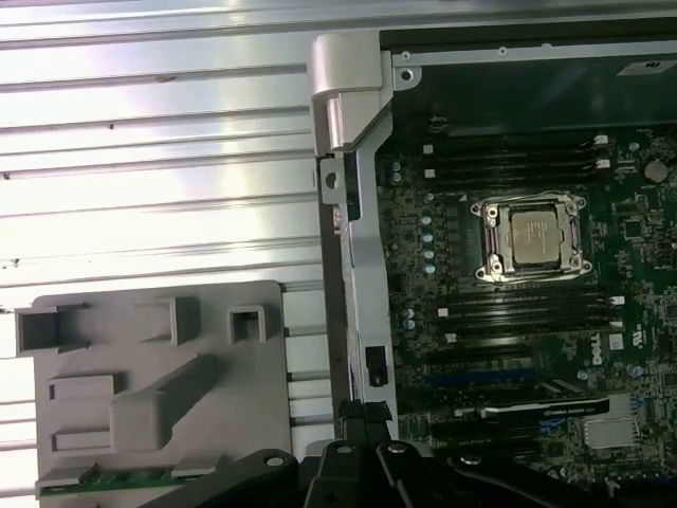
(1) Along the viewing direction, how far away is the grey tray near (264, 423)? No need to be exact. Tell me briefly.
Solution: Depth: 363 mm.
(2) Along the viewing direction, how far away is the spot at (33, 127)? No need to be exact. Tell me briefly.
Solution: Depth: 376 mm.
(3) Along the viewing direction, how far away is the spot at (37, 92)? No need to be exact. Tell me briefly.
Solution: Depth: 376 mm.
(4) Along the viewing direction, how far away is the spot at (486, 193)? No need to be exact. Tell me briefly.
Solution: Depth: 362 mm.
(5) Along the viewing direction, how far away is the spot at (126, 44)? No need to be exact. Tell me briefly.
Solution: Depth: 379 mm.
